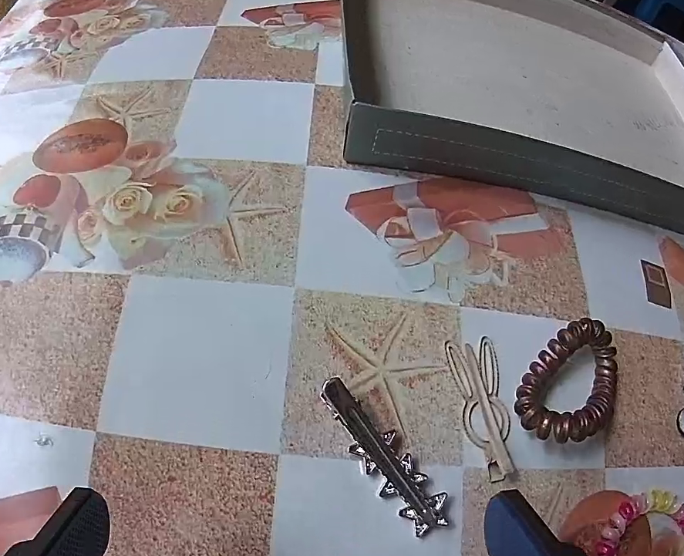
> Verify: pixel (513, 66) has smaller depth from the camera than pixel (580, 439). True or false?
False.
> Give the 3D distance separating pixel (186, 163) and pixel (619, 416).
Roughly 22.3 centimetres.
> At what distance from the camera does pixel (132, 240) appear?
Roughly 18.5 centimetres.
> Quick one: depth of pixel (422, 550)?
Roughly 14.0 centimetres.
> Depth of pixel (619, 416) from the viewer?
Roughly 17.5 centimetres.
> If you measured straight from pixel (513, 66) to pixel (132, 240) with a ruler, what would you get?
Roughly 25.2 centimetres.
> Could you tell me how far apart pixel (422, 550) and pixel (303, 514) really are?
Roughly 4.3 centimetres.
> Figure out whether pixel (186, 163) or pixel (303, 514) is nearer the camera.
Pixel (303, 514).
